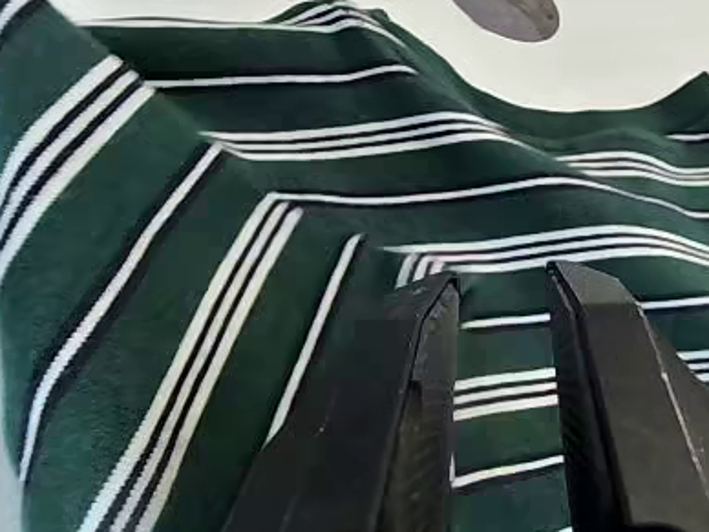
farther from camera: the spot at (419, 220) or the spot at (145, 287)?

the spot at (419, 220)

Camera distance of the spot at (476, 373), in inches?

6.0 inches

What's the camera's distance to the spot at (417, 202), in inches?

6.9 inches

